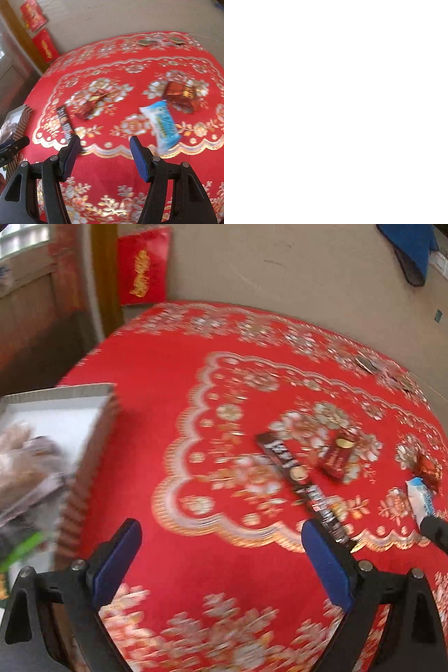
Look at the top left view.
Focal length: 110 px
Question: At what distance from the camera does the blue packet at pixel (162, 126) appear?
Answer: Approximately 5.6 inches.

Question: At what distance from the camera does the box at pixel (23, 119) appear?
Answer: Approximately 10.5 inches.

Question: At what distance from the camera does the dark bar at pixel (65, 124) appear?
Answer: Approximately 8.5 inches.

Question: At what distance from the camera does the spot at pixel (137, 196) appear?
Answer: Approximately 4.5 inches.

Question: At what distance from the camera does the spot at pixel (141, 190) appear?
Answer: Approximately 4.7 inches.

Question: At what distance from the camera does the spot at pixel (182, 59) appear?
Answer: Approximately 9.5 inches.

